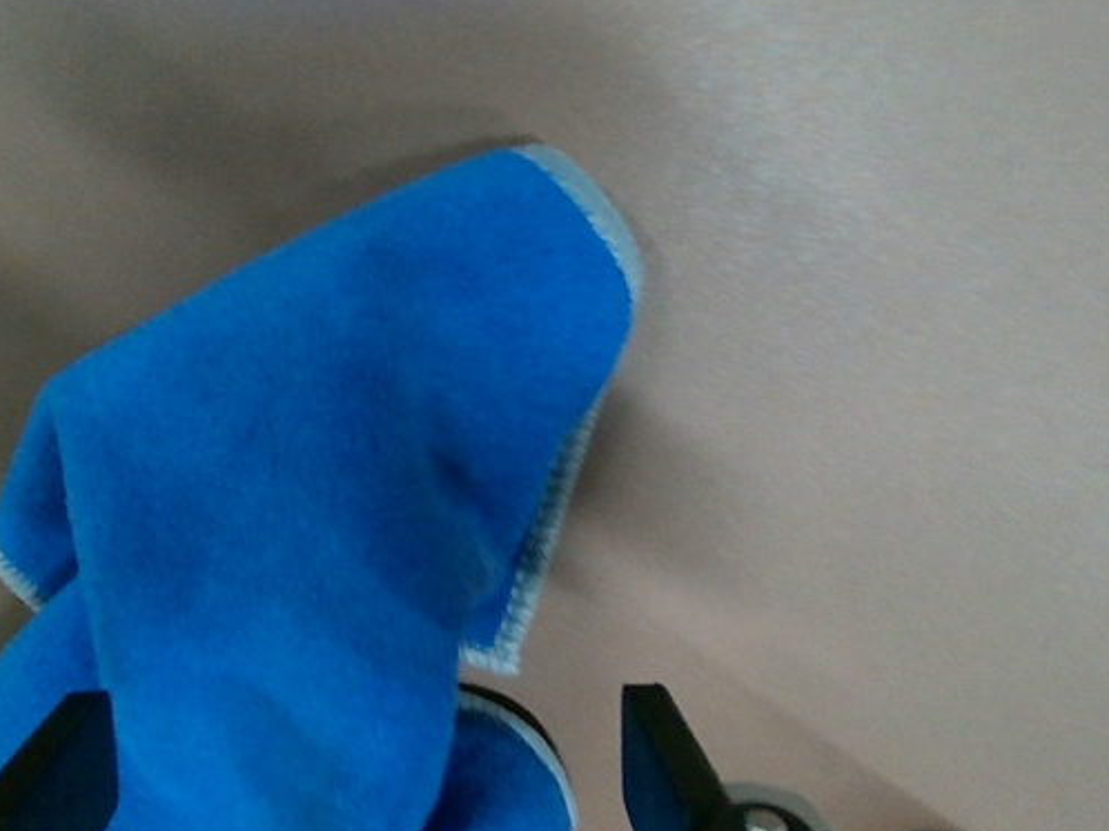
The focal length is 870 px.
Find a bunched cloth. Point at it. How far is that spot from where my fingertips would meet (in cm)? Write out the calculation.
Where the fingertips would meet: at (371, 698), depth ~ 16.4 cm
Bunched cloth: at (315, 517), depth ~ 15.7 cm
Forward = object depth - fingertip depth = 15.7 - 16.4 = -0.7 cm
Right of the fingertips ~ -1.0 cm
Down from the fingertips ~ -3.5 cm
Total distance = sqrt(forward**2 + right**2 + down**2) = sqrt((-0.7)**2 + (-1.0)**2 + (-3.5)**2) = 3.7 cm
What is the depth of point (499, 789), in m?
0.198
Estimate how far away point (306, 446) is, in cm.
15.7
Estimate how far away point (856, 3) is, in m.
0.156
